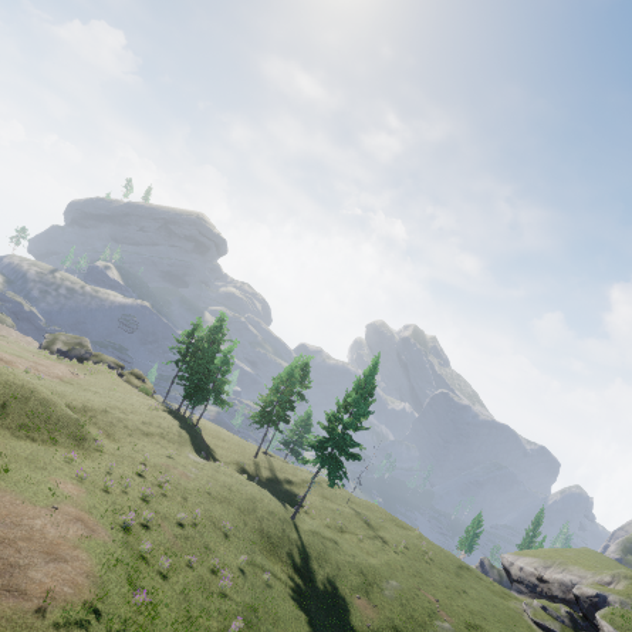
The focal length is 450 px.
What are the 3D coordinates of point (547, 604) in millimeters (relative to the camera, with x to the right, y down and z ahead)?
(22135, 27684, 39723)

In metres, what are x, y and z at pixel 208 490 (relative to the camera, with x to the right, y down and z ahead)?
(-7.80, 12.91, 32.22)

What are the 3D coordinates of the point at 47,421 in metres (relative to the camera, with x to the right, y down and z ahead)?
(-16.81, 6.84, 28.78)

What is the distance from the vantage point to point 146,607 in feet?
51.3

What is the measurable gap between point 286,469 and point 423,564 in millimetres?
19471

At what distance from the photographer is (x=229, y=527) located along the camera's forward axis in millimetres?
28280

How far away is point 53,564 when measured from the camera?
1511 cm

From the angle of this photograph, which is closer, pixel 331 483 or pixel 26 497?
pixel 26 497

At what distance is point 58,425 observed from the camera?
95.7 feet

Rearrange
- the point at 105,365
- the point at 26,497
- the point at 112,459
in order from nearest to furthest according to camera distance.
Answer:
the point at 26,497, the point at 112,459, the point at 105,365

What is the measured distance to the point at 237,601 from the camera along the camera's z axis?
21800 mm

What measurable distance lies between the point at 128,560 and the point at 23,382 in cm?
1699

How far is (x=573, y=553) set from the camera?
1922 inches

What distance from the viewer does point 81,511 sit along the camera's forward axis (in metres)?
20.0

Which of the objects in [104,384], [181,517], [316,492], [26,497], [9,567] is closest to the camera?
[9,567]

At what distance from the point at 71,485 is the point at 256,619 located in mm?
11541

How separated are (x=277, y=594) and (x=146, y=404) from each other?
26636 mm

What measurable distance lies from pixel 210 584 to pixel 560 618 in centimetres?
3533

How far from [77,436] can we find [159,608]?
15.4 m

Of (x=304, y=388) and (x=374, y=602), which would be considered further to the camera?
(x=304, y=388)

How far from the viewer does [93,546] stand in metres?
17.7

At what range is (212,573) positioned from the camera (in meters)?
22.9

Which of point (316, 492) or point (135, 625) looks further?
point (316, 492)
